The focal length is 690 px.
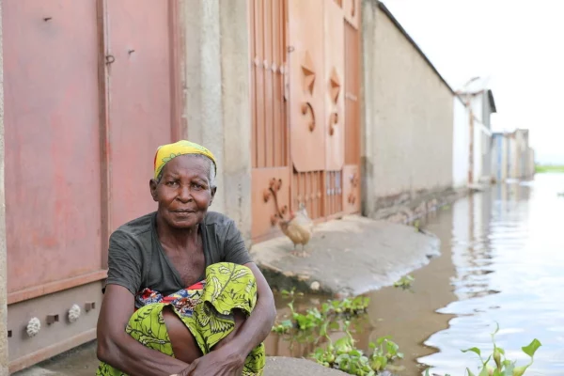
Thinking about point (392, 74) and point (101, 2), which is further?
point (392, 74)

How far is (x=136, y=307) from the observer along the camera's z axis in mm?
2418

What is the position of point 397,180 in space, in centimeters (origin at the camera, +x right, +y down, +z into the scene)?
(210, -13, 1252)

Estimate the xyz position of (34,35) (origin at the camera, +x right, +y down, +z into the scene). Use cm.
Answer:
(-125, -77, 346)

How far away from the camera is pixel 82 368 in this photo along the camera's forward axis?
3.50 m

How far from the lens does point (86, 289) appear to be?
3.88 metres

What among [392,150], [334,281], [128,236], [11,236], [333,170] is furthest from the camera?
[392,150]

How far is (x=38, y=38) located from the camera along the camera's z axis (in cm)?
348

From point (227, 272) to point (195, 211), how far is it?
0.31m

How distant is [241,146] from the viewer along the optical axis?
5.79m

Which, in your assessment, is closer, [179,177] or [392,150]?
[179,177]

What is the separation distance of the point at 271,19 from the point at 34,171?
4.07 m

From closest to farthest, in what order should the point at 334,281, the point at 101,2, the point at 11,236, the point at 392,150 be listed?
the point at 11,236
the point at 101,2
the point at 334,281
the point at 392,150

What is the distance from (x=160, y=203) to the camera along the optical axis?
8.13 ft

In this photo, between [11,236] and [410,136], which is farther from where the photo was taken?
[410,136]

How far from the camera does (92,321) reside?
12.8ft

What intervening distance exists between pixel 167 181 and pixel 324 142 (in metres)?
6.33

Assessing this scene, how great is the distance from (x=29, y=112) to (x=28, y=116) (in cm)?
2

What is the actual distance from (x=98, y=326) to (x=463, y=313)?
11.5 ft

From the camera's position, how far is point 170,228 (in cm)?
251

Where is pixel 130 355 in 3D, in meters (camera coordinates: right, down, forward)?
(-0.48, 0.53, 2.17)

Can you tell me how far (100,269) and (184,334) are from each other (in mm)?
1954

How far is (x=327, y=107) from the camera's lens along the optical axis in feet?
28.8
